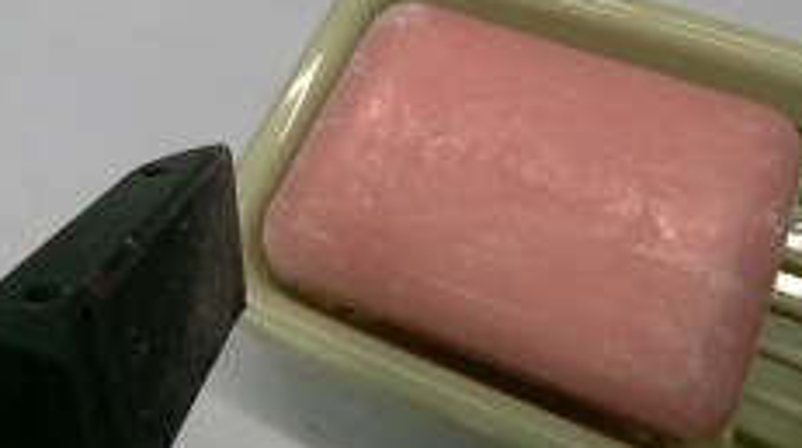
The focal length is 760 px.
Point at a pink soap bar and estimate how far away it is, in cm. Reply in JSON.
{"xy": [532, 203], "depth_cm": 11.5}
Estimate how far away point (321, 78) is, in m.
0.146
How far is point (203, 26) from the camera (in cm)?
19.4
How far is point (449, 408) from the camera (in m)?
0.116
